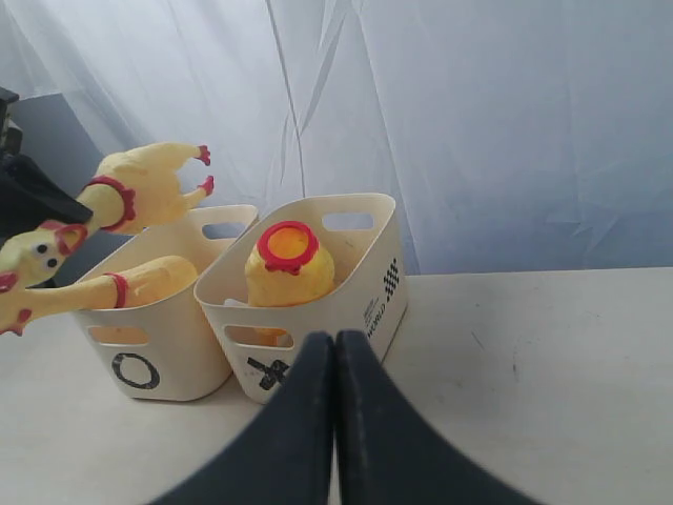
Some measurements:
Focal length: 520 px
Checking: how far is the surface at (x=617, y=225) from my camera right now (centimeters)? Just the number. 71.7
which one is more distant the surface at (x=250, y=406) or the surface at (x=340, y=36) surface at (x=340, y=36)
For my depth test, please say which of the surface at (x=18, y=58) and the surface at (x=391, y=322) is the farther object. surface at (x=18, y=58)
